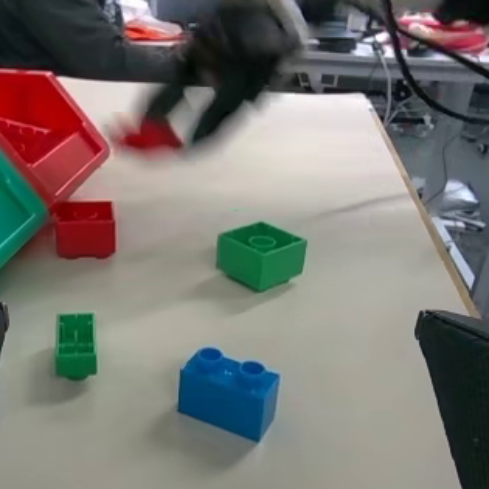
- Determine the physical width of the blue brick at x=224, y=393. (in centimetres)
- Approx. 2.4 centimeters
- Find the distance between the blue brick at x=224, y=393 and the camera. (in centimetres)
- Approx. 21.5 centimeters
- How far does the blue brick at x=224, y=393 extend at its longest? (in centimetres)
- Approx. 3.6 centimeters
